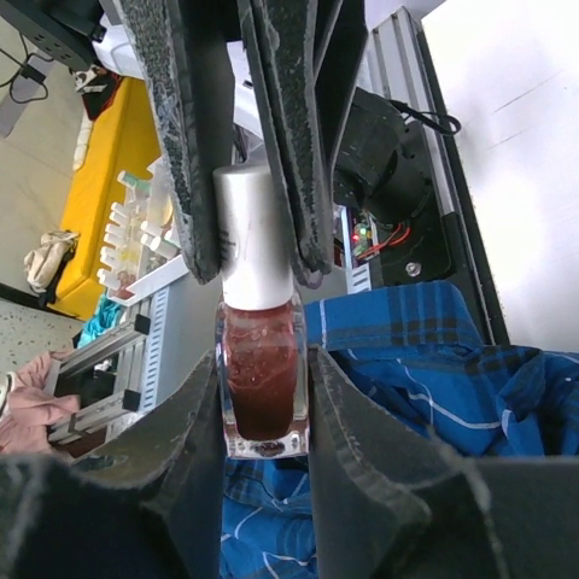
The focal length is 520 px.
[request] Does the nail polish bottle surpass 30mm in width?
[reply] no
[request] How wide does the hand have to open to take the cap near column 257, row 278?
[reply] Somewhere near 13mm.
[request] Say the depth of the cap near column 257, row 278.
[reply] It's about 113mm away.
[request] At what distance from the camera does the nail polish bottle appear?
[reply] Around 115mm.
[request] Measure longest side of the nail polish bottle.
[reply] About 65mm, I think.
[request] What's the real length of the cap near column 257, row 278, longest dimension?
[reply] It's about 32mm long.
